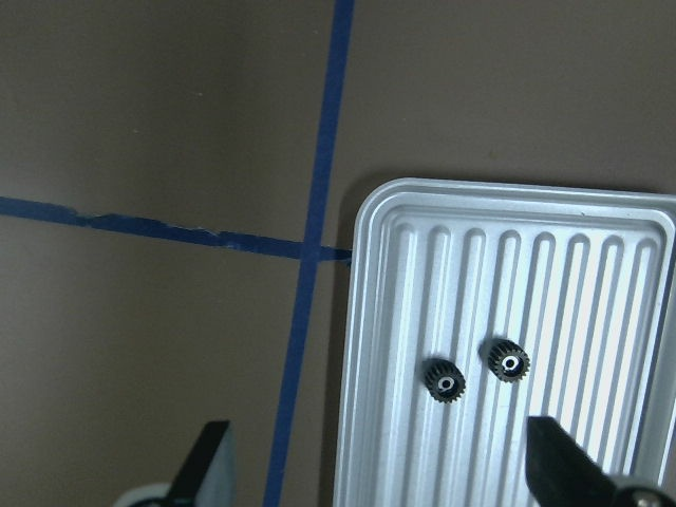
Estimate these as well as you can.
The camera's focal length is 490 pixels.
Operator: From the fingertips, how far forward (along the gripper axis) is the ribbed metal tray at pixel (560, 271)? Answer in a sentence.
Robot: The along-axis distance from the fingertips to the ribbed metal tray at pixel (560, 271) works out to 128 mm.
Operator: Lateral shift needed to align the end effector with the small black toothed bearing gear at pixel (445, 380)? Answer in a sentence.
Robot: The left/right displacement of the small black toothed bearing gear at pixel (445, 380) relative to the tool tip is 49 mm to the right.
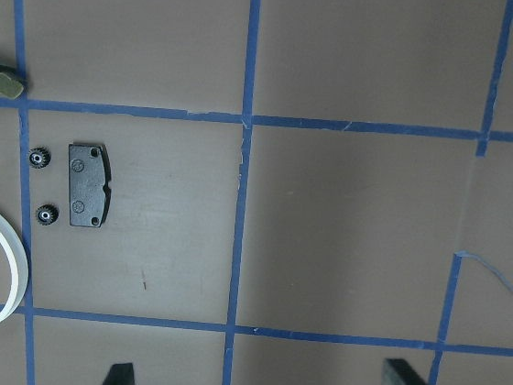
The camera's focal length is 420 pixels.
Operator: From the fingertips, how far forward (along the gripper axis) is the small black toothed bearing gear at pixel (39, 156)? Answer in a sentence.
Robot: The along-axis distance from the fingertips to the small black toothed bearing gear at pixel (39, 156) works out to 305 mm.
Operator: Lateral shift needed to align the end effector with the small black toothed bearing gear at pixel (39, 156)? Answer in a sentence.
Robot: The left/right displacement of the small black toothed bearing gear at pixel (39, 156) relative to the tool tip is 210 mm to the left.
